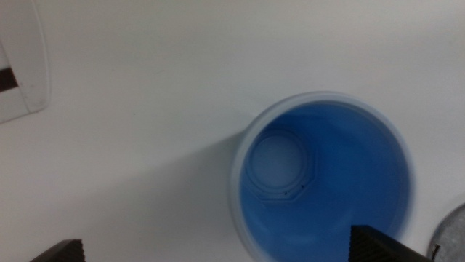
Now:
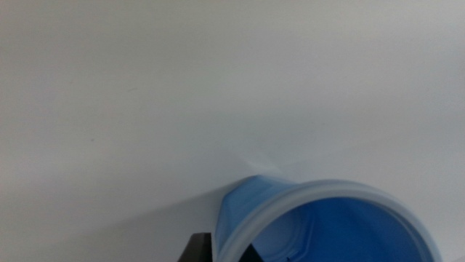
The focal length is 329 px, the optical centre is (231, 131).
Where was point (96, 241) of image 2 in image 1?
[155, 178]
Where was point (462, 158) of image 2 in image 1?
[450, 92]
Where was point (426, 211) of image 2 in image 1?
[422, 140]
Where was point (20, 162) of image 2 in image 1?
[95, 120]
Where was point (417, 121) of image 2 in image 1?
[406, 64]
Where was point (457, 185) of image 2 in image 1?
[448, 117]
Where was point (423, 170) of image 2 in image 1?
[415, 105]
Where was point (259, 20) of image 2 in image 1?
out of view
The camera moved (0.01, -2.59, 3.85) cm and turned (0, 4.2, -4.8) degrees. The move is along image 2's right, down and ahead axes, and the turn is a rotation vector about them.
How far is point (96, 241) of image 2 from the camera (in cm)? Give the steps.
Match in image 1: (155, 178)
Lens distortion: small
Corrected for the turn = (155, 178) rotated by (0, -4.2, 4.8) degrees = (125, 171)
Disparity in y = 171 - 241 = -70 px
Pixels from centre = 171 - 131 = 40 px
Depth = (focal length * move down - pixels from centre * move ahead) / disparity = (329 * (-2.59) - 40 * 3.85) / (-70) = (-852.11 - 154) / (-70) = -1006.11 / (-70) = 14.4 cm
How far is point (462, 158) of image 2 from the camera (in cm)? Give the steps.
Match in image 1: (450, 92)
Lens distortion: small
Corrected for the turn = (450, 92) rotated by (0, -4.2, 4.8) degrees = (419, 110)
Disparity in y = 110 - 158 = -48 px
Pixels from centre = 110 - 131 = -21 px
Depth = (focal length * move down - pixels from centre * move ahead) / disparity = (329 * (-2.59) - (-21) * 3.85) / (-48) = (-852.11 - (-80.85)) / (-48) = -771.26 / (-48) = 16.1 cm
